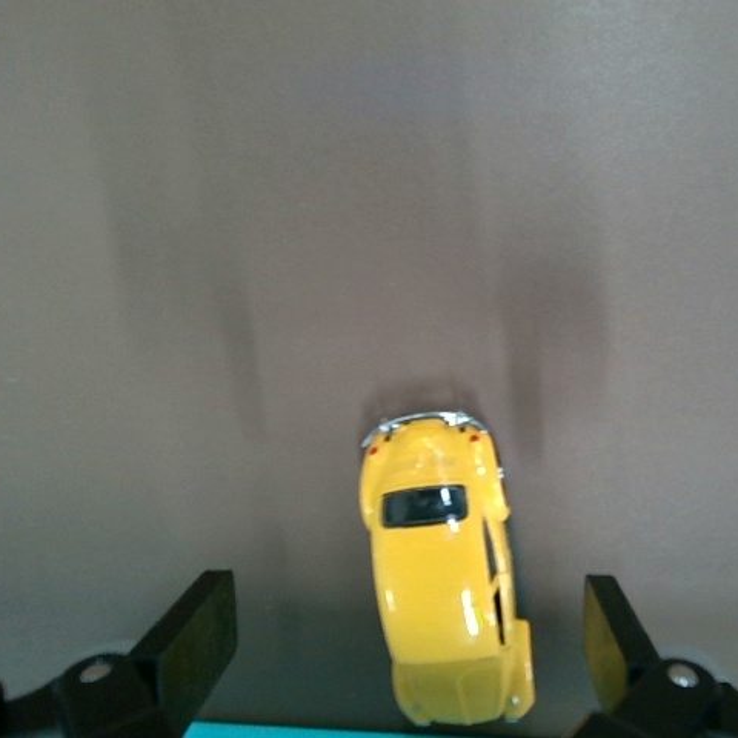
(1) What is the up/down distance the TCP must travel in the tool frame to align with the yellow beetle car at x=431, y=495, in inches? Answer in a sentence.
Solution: Move 1.0 in up.
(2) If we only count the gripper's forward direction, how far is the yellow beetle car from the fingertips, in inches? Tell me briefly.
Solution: Looks like 0.2 in.
